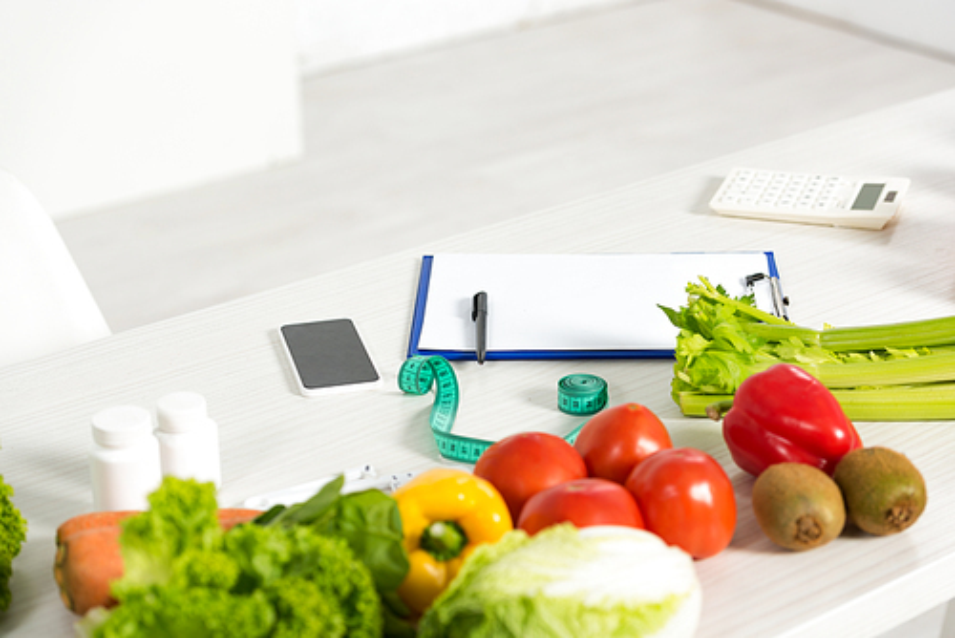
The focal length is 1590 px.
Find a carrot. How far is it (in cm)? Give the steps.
Position in the image: (102, 554)
Opposite edges: (54, 575), (258, 510)
Size in pixels = sqrt((258 - 54)^2 + (575 - 510)^2) = 214 px
Real size: about 12.9 cm
Distance = focal length * real size / size in pixels = 1590 * 12.9 / 214 = 95.8 cm
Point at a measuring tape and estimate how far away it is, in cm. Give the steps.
Position in the image: (451, 400)
Opposite edges: (402, 390), (606, 404)
Size in pixels = sqrt((606 - 402)^2 + (404 - 390)^2) = 204 px
Real size: about 15.4 cm
Distance = focal length * real size / size in pixels = 1590 * 15.4 / 204 = 120.0 cm
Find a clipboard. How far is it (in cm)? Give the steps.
Position in the image: (573, 300)
Opposite edges: (413, 316), (780, 285)
Size in pixels = sqrt((780 - 413)^2 + (316 - 285)^2) = 368 px
Real size: about 31.1 cm
Distance = focal length * real size / size in pixels = 1590 * 31.1 / 368 = 134.4 cm
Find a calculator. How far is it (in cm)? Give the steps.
Position in the image: (808, 197)
Opposite edges: (713, 195), (898, 201)
Size in pixels = sqrt((898 - 713)^2 + (201 - 195)^2) = 185 px
Real size: about 17.5 cm
Distance = focal length * real size / size in pixels = 1590 * 17.5 / 185 = 150.4 cm
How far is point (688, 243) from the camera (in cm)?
145.6
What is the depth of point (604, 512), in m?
0.964
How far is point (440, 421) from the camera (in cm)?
117.1
